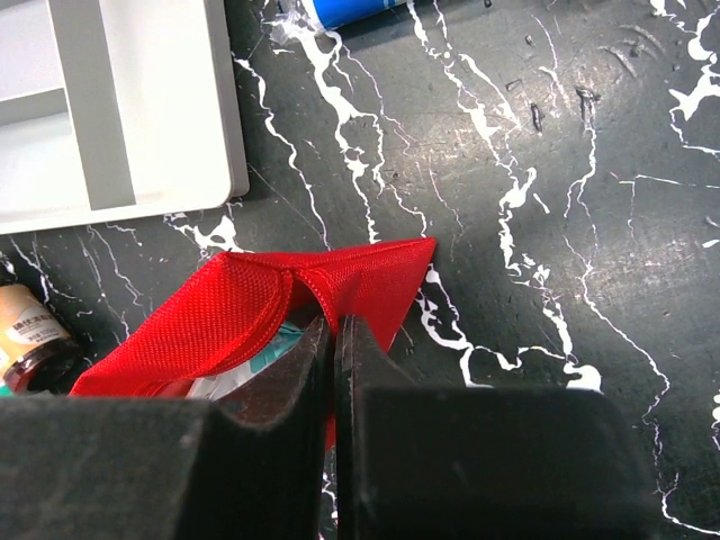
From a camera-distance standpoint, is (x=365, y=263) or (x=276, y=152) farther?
(x=276, y=152)

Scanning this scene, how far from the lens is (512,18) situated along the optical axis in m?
0.200

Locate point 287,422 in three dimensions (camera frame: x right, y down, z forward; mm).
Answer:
(-11, 22, 66)

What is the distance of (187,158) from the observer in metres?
0.253

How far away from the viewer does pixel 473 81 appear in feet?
0.686

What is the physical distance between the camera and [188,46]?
9.50 inches

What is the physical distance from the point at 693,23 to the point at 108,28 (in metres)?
0.294

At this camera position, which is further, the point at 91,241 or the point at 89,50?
the point at 91,241

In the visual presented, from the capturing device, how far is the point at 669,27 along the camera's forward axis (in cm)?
18.6

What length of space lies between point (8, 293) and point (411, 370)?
0.258 metres

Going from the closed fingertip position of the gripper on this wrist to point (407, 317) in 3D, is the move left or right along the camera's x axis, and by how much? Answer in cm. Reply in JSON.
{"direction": "right", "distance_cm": 3.3}

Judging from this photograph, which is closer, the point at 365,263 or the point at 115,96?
the point at 365,263

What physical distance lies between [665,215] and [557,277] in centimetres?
5.3

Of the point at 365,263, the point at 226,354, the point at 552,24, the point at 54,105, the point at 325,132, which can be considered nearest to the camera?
the point at 226,354

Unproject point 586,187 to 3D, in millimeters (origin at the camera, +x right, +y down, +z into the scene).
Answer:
(105, -40, 204)

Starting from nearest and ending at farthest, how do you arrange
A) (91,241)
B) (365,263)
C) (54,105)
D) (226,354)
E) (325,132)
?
1. (226,354)
2. (365,263)
3. (325,132)
4. (54,105)
5. (91,241)

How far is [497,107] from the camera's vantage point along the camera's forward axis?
8.20 inches

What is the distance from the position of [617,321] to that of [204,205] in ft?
0.684

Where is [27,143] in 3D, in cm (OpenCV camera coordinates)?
(-21.4, -8.4, 28.2)

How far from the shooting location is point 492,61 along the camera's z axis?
0.674 ft

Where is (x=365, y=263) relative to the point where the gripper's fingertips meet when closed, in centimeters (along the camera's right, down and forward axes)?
(1.0, -2.1, 1.8)

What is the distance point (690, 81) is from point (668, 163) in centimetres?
3.4

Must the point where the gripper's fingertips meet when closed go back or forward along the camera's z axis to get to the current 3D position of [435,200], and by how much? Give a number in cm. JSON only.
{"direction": "forward", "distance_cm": 7.4}

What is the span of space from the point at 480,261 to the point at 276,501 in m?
0.180

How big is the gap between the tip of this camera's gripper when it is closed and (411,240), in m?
0.091

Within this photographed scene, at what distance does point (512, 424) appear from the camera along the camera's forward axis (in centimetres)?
3.2

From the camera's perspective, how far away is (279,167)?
0.242 meters
